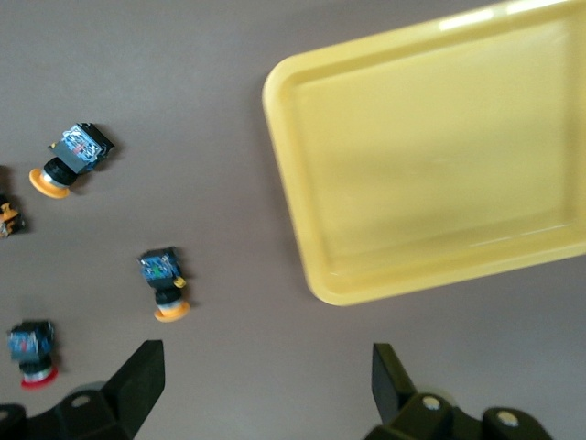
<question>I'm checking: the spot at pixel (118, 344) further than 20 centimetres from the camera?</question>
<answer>Yep.</answer>
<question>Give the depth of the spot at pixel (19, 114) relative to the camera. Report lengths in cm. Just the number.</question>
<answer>36.0</answer>
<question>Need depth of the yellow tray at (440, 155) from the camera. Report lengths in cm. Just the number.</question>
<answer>37.6</answer>
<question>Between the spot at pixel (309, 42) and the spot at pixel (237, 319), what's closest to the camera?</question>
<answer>spot at pixel (309, 42)</answer>
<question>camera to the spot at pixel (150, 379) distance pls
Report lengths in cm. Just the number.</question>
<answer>13.6</answer>
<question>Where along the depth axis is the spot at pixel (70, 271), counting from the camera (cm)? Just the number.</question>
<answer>41.5</answer>
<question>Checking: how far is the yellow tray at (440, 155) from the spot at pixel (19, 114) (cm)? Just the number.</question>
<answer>44.0</answer>
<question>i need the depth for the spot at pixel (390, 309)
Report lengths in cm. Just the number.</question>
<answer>43.4</answer>
